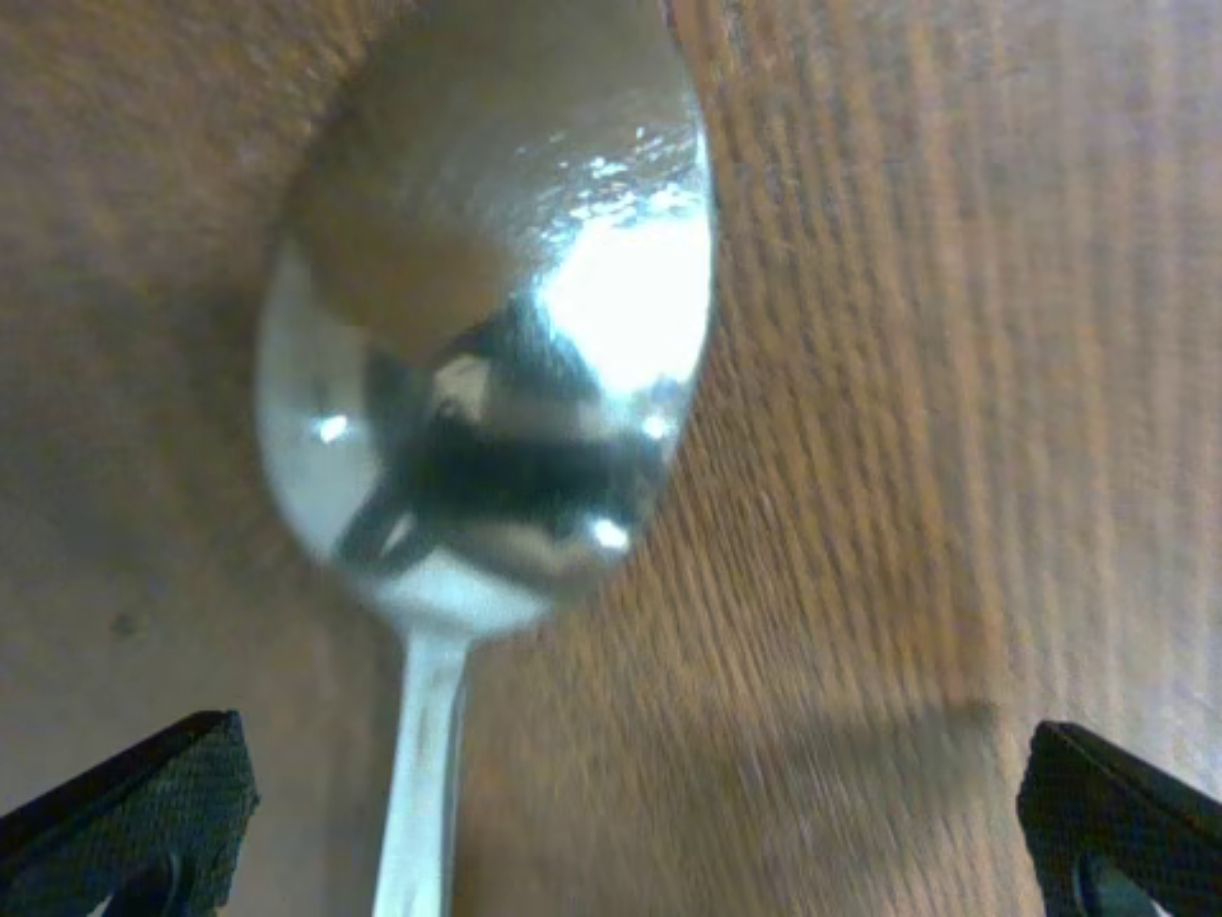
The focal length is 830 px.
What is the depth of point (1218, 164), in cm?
7.5
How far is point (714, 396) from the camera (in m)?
0.089
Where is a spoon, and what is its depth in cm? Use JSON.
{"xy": [487, 309], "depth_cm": 8.7}
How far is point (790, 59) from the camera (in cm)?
7.6
